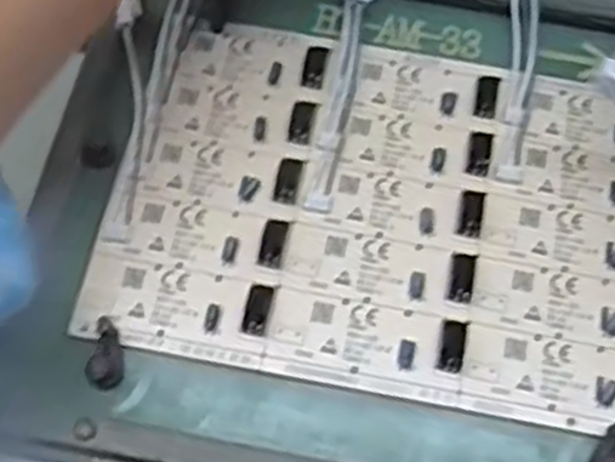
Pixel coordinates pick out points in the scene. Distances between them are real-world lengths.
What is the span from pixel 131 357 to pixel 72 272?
3.7cm

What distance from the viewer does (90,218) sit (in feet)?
1.029

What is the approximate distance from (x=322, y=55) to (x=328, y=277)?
8.7cm

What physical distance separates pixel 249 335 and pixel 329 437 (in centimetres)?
4.2

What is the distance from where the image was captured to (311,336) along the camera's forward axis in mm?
297

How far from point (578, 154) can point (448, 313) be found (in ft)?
0.260

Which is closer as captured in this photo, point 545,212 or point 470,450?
point 470,450

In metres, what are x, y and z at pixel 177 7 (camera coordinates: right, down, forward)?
(-0.048, -0.083, 0.334)

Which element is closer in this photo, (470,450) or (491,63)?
(470,450)

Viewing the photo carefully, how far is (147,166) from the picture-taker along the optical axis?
0.320 metres

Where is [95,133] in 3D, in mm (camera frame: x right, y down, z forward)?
(-75, -34, 319)

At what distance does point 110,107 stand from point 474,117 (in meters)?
0.132

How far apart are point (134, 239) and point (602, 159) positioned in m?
0.170

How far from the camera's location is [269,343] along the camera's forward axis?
297 mm

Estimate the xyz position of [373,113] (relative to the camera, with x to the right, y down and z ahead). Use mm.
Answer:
(24, -43, 328)

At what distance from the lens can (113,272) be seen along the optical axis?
1.005 feet

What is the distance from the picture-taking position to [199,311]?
0.301 meters

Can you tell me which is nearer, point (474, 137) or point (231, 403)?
point (231, 403)

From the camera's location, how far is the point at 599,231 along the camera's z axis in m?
0.309

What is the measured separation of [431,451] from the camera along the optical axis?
0.930 feet

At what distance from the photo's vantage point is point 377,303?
30.1 centimetres
